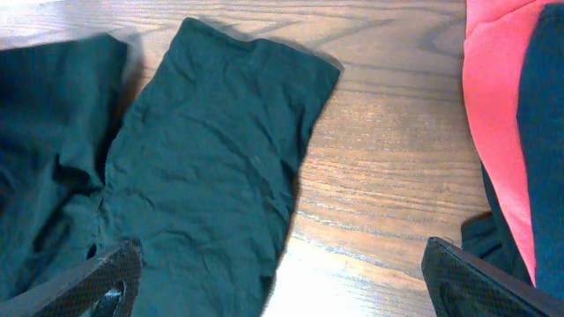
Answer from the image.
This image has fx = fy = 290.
**Which way should the end effector shift to line up with the dark fabric near 488,242, left or right?**
right

**Am I, at my fingertips, closer than 100 mm to the cloth near 195,197?**
nope

**Suppose you drive the end effector forward by 150 mm. Would you still come up short of the dark fabric near 488,242?**
nope

